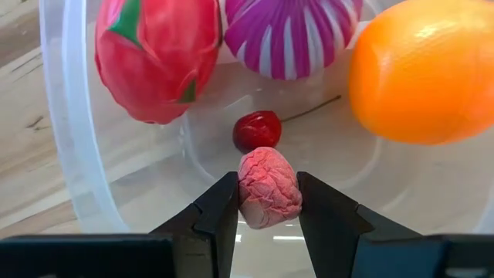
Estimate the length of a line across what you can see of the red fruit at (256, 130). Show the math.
Actual span ~ 2.3 cm
Edge pixels: (233, 135), (281, 126)
Span in the image = sqrt((281 - 233)**2 + (135 - 126)**2) = 49 px
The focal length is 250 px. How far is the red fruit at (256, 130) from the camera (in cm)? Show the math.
Depth = focal length * actual span / span in the image = 250 * 2.3 / 49 = 11.7 cm
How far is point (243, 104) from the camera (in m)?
0.133
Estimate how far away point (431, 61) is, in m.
0.079
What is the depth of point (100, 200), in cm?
15.3
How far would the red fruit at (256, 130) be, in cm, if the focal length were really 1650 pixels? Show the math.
Depth = focal length * actual span / span in the image = 1650 * 2.3 / 49 = 77.4 cm
